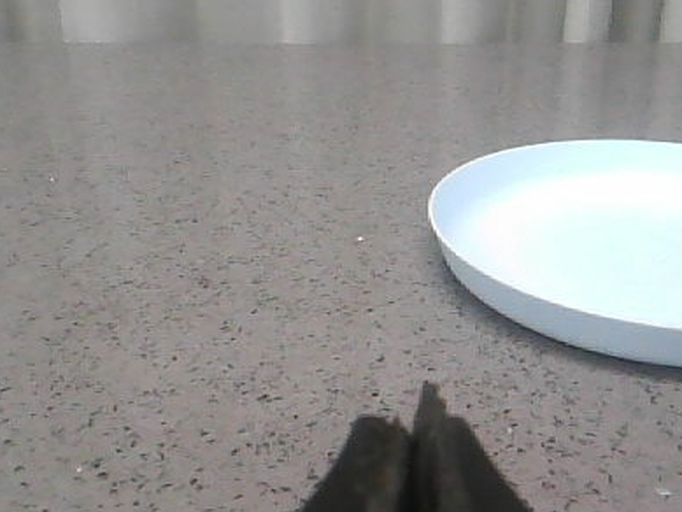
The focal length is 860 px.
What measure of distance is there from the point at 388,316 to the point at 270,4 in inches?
18.98

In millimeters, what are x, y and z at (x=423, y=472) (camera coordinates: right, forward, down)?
(10, 104, 26)

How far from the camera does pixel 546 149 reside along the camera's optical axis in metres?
0.408

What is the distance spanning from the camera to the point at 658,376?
0.865 ft

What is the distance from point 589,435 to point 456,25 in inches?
21.30

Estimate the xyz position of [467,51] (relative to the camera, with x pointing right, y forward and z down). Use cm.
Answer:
(10.3, 69.9, -16.6)

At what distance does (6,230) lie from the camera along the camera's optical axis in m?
0.377

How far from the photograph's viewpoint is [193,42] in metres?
0.731

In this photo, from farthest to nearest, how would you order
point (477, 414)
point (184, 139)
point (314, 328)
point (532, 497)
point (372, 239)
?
point (184, 139), point (372, 239), point (314, 328), point (477, 414), point (532, 497)

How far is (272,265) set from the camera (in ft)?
1.121

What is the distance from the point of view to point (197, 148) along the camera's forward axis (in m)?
0.478

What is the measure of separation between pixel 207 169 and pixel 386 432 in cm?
34.9

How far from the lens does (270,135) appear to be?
497mm

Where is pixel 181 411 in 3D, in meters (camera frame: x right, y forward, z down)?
(-0.046, 0.254, 0.045)

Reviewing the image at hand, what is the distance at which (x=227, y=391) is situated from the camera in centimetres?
26.2

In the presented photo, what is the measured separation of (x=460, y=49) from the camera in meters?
0.706

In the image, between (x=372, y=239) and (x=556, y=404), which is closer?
(x=556, y=404)

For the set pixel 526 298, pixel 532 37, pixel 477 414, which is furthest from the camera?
pixel 532 37

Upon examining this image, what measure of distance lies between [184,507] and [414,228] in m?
0.188

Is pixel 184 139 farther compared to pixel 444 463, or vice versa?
pixel 184 139

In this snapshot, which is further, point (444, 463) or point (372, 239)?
point (372, 239)

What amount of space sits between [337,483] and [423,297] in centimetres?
22.0
